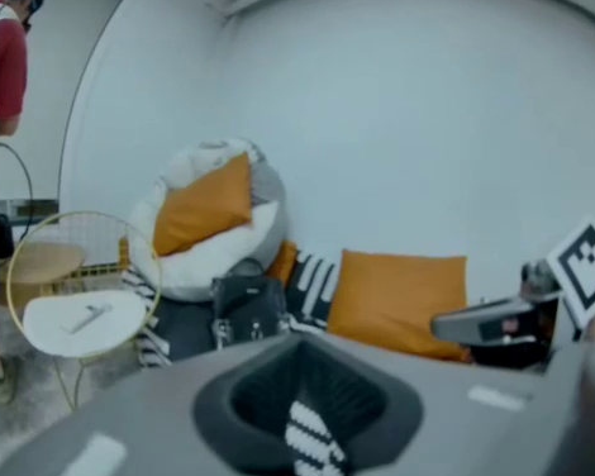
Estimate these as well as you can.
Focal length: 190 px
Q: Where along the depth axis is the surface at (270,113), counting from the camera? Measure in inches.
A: 42.5 in
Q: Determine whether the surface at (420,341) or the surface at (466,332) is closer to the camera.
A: the surface at (466,332)
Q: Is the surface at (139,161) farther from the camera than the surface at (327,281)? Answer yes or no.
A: yes
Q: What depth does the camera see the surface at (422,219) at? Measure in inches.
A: 28.3 in
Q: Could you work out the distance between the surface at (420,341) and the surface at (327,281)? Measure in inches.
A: 17.9 in
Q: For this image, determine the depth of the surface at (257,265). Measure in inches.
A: 27.2 in
